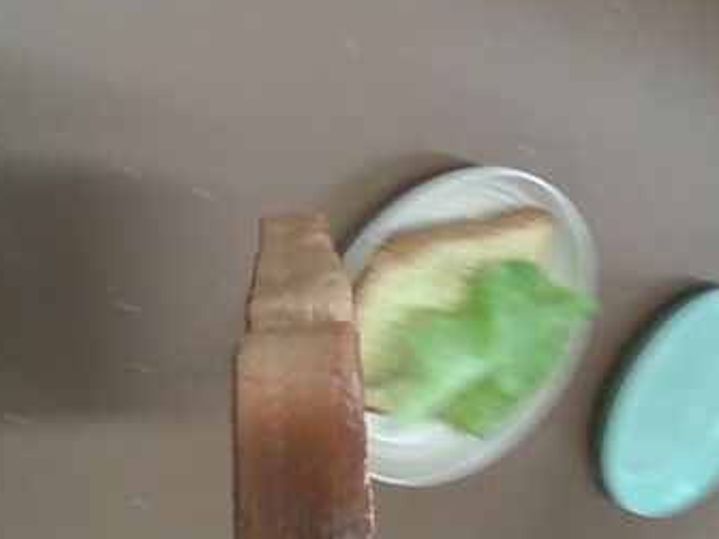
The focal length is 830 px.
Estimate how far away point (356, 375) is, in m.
0.12
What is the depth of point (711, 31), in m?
0.55
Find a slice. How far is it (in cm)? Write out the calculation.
Position in the image: (307, 469)
Opposite edges: (234, 492), (368, 485)
Span in pixels = √((368 - 234)² + (492 - 485)²) = 134 px
Actual span ≈ 1.9 cm
Distance from the camera = focal length × actual span / span in pixels = 830 × 1.9 / 134 = 11.8 cm
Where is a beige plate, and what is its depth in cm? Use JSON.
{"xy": [540, 199], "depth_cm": 49.1}
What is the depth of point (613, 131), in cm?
52.8
